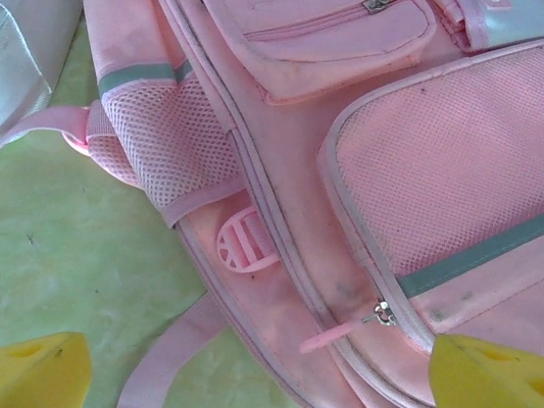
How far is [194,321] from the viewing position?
25.4 centimetres

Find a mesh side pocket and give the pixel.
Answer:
(167,154)

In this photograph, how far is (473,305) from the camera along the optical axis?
17.9 centimetres

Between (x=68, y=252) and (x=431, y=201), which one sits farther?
(x=68, y=252)

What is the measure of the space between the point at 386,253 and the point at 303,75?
96 millimetres

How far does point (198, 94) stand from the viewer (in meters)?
0.225

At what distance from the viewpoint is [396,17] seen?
0.716ft

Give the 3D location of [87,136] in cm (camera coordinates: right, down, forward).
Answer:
(-11.4, -4.2, 24.2)

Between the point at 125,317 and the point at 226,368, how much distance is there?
0.071m

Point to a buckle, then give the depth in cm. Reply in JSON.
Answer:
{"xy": [246, 240], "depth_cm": 20.8}

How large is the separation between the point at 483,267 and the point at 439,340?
111 millimetres

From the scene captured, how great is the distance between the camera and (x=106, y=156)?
241 millimetres

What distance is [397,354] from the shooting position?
0.190 meters

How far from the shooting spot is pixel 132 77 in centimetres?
22.0

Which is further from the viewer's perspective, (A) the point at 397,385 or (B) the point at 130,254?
(B) the point at 130,254

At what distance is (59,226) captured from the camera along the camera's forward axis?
24.7cm

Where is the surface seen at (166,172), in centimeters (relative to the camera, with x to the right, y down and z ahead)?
(-5.6, -1.7, 21.2)

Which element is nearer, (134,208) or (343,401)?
(343,401)

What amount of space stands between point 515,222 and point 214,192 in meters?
0.151
